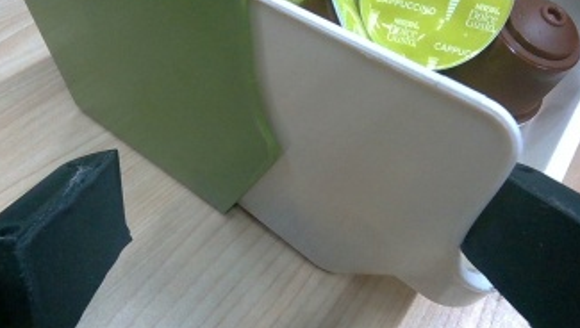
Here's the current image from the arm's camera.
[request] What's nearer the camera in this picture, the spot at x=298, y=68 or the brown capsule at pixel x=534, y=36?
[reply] the spot at x=298, y=68
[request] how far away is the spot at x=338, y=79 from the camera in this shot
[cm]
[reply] around 8.2 cm
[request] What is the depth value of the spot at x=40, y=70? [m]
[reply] around 0.242 m
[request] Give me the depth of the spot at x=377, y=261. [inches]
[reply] around 4.7 in
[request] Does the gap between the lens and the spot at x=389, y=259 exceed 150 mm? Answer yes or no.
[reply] no
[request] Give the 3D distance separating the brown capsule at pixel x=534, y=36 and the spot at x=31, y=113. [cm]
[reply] around 25.5 cm
